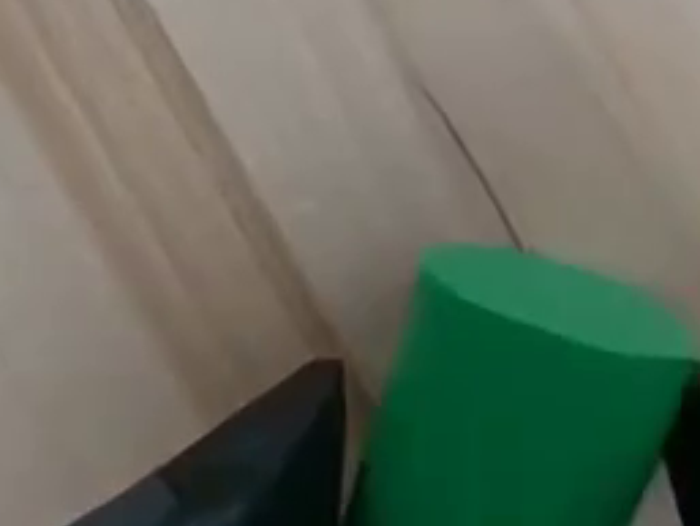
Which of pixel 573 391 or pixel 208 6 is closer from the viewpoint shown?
pixel 573 391

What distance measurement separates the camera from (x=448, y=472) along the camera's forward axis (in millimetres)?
86

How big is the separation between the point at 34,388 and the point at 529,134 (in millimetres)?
76

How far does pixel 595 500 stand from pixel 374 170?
46 millimetres

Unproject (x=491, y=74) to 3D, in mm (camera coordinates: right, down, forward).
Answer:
(16, -21, 101)

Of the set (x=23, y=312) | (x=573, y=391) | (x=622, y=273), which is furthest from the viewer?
(x=23, y=312)

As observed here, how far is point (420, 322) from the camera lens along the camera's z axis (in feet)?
0.295

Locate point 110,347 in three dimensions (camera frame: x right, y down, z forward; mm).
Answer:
(-32, 11, 122)

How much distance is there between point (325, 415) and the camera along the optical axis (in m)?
0.087

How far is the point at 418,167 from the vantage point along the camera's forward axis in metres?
0.105

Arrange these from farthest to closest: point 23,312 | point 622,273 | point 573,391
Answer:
point 23,312, point 622,273, point 573,391

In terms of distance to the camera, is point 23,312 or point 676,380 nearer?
point 676,380

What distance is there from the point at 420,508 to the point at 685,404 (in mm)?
35

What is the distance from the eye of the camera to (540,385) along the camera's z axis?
81 mm

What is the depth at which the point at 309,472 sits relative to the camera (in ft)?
0.267

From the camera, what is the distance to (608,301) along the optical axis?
0.305 feet

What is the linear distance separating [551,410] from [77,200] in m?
0.069

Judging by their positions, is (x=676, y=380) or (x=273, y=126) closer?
(x=676, y=380)

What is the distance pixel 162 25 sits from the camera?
111mm

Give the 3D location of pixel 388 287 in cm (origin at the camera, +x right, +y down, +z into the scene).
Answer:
(0.5, 0.3, 10.9)

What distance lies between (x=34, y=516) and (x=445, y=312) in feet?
0.254

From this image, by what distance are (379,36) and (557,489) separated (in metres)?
0.054

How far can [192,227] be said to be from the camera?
11.5cm
